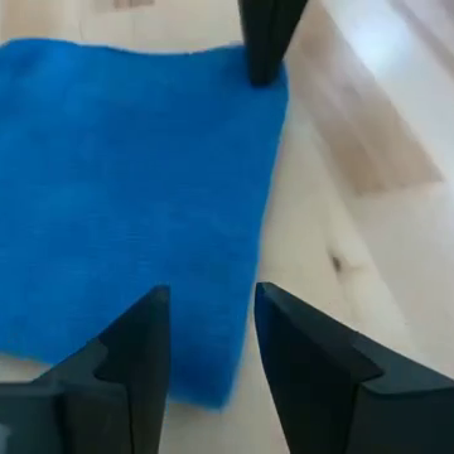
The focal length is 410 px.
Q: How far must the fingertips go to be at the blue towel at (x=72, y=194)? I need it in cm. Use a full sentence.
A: The distance separating the blue towel at (x=72, y=194) from the fingertips is 6.7cm.
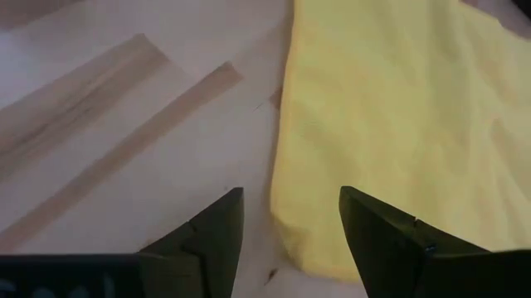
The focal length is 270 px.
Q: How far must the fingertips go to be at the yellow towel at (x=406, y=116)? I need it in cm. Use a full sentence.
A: The distance separating the yellow towel at (x=406, y=116) from the fingertips is 13.4cm.
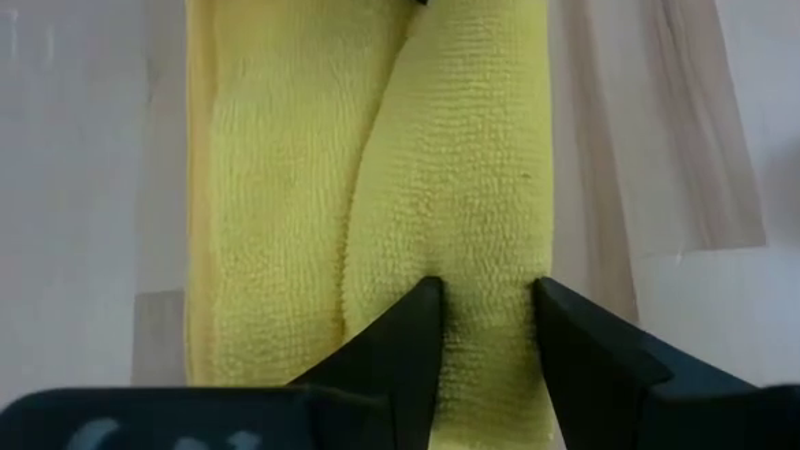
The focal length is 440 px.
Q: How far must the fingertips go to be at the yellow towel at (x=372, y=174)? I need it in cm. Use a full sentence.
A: The distance separating the yellow towel at (x=372, y=174) from the fingertips is 4.2cm.
